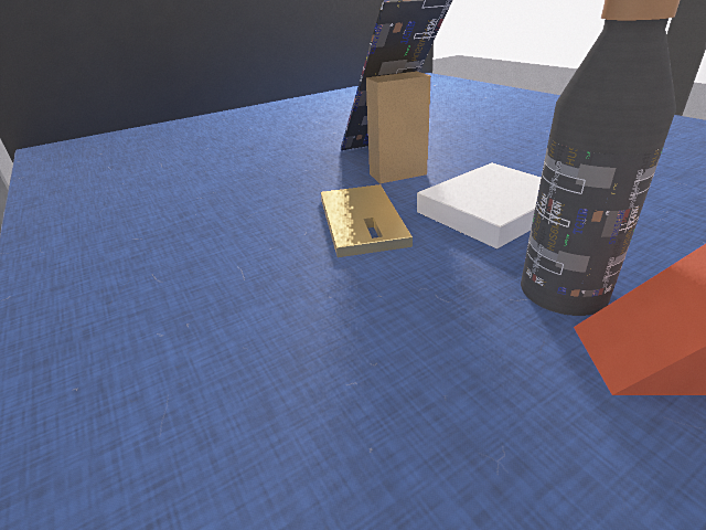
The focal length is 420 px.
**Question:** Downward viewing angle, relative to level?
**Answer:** Approximately 33°.

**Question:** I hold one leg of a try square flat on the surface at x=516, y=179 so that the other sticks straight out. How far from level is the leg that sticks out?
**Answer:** Approximately 90°.

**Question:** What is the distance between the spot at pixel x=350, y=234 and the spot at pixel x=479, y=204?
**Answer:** Approximately 4 in.

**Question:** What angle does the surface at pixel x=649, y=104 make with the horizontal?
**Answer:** Approximately 67°.

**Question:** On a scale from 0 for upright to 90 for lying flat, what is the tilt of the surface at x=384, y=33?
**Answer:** Approximately 43°.

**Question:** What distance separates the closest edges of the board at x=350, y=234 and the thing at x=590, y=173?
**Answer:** Approximately 3 in.

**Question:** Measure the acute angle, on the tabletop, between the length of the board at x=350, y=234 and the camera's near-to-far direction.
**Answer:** Approximately 8°.

